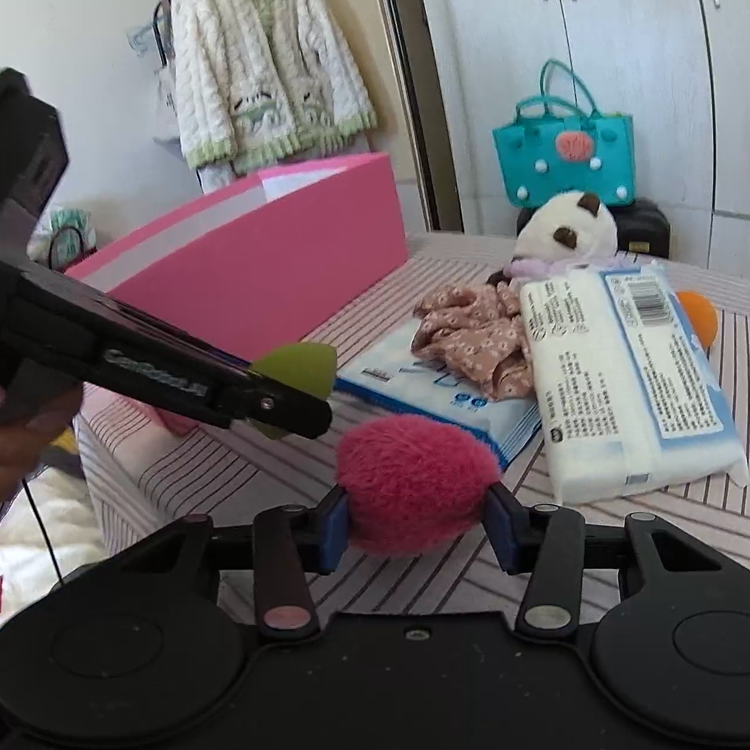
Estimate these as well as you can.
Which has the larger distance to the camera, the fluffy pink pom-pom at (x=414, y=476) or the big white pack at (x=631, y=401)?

The big white pack

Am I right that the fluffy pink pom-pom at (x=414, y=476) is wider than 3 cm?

Yes

